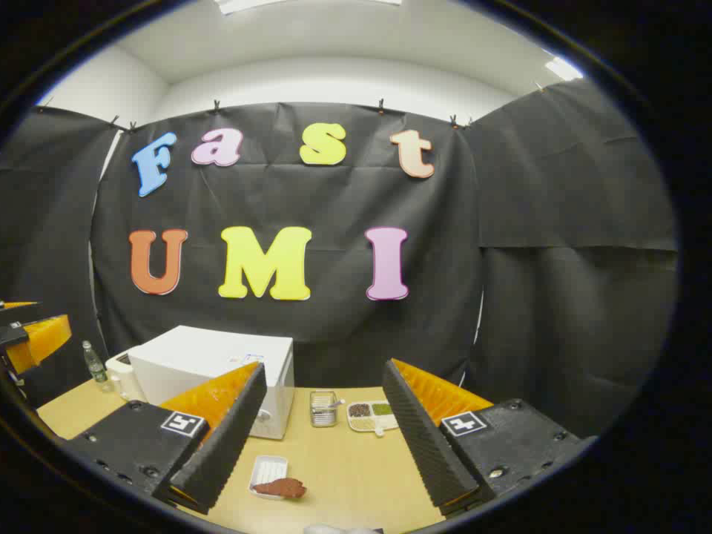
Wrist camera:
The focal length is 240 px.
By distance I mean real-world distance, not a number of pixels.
Q1. distance from the spot at (282,203) to the spot at (123,315)? Round it.
A1. 94 cm

Q2. distance from the spot at (443,311) to the spot at (279,407)? Round it.
A2. 74 cm

Q3. distance from the spot at (194,230) to the spot at (243,217)? Round it.
A3. 21 cm

Q4. what is distance of the spot at (279,407) to the camera
Round it.
A4. 43 cm

Q5. From the camera, how far is the spot at (282,203)? Round it.
A5. 86 cm

Q6. How far does the camera sit from the spot at (123,315)? Round it.
A6. 64 cm

Q7. The spot at (194,230) — depth? Round it.
A7. 76 cm

Q8. What's the camera's distance to the spot at (243,217)? Round it.
A8. 83 cm

